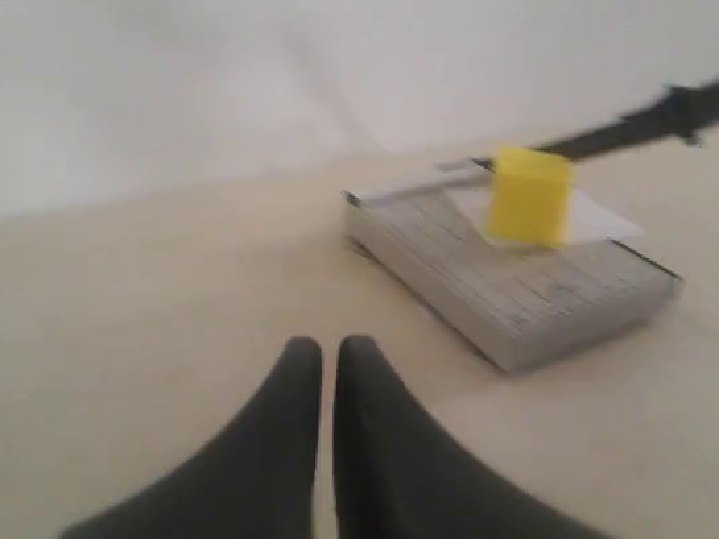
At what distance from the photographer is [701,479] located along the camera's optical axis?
39.1cm

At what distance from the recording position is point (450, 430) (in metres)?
0.418

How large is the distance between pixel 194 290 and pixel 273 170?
9.29 inches

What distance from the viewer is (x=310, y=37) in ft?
2.203

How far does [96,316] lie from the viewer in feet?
1.657

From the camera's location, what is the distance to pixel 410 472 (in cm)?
7.2

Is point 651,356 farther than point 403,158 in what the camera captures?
No

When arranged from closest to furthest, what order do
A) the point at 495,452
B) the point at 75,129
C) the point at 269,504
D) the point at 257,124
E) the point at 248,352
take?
the point at 269,504 < the point at 495,452 < the point at 248,352 < the point at 75,129 < the point at 257,124

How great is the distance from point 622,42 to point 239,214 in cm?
61.1

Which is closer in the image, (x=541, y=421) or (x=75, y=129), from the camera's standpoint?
(x=541, y=421)

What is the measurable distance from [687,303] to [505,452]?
0.234 metres

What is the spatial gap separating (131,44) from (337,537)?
0.601 m

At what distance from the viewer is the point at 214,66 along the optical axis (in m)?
0.631

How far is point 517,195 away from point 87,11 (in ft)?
1.285

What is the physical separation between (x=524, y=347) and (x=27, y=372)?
0.346 m

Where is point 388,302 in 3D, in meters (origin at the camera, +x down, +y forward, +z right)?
(0.027, 0.527, 0.023)

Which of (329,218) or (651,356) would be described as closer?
(651,356)

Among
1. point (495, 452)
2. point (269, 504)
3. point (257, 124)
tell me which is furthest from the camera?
point (257, 124)

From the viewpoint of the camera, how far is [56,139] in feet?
1.922

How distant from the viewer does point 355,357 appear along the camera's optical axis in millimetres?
107

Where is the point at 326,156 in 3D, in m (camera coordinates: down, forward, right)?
(-0.134, 0.758, -0.039)

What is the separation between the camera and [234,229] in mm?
616

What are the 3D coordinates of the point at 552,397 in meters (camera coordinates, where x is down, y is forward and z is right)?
(0.084, 0.443, 0.127)
